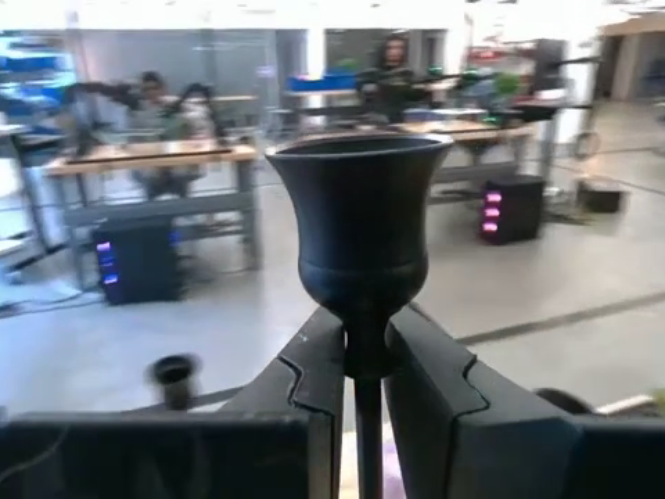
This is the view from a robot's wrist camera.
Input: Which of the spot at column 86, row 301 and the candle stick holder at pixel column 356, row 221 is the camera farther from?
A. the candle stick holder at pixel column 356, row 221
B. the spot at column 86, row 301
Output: B.
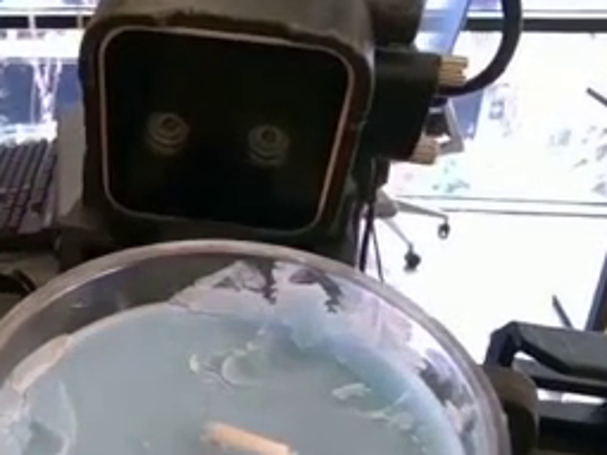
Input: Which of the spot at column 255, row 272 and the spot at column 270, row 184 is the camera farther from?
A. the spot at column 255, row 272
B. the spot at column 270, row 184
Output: B.
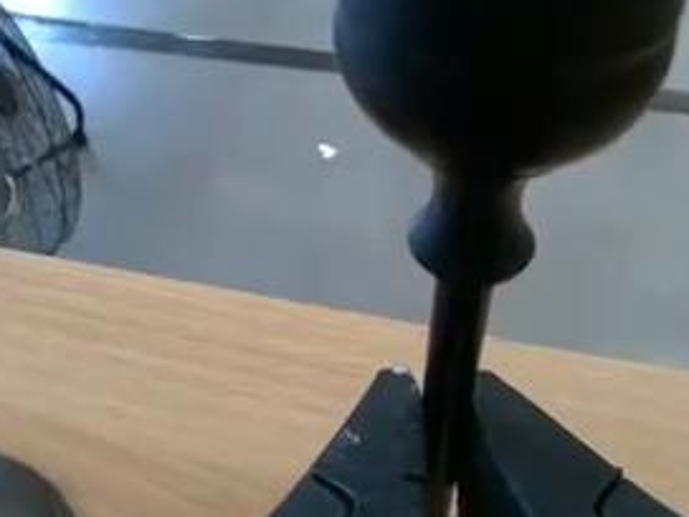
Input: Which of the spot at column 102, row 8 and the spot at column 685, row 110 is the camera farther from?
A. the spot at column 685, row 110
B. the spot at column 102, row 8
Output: B.
